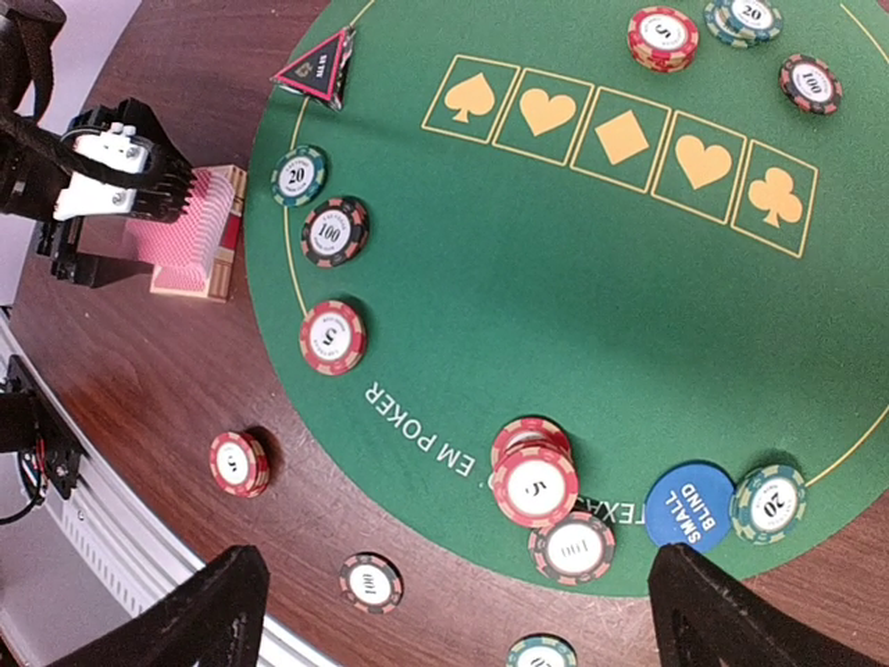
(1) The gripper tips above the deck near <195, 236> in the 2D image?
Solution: No.
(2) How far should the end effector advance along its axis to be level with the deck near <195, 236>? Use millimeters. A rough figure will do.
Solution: Still 200 mm.
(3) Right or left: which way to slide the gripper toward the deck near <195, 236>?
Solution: That's left.
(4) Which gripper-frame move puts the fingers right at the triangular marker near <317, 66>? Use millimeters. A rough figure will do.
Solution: Roughly 93 mm to the left, 140 mm up and 260 mm forward.
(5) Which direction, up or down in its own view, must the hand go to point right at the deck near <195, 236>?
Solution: The gripper should go up.
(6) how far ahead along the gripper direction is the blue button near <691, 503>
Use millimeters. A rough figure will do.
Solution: The blue button near <691, 503> is 87 mm ahead.
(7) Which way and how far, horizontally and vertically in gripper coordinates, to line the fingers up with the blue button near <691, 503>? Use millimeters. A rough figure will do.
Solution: The alignment correction needed for the blue button near <691, 503> in the gripper's own frame is 116 mm to the right and 71 mm down.
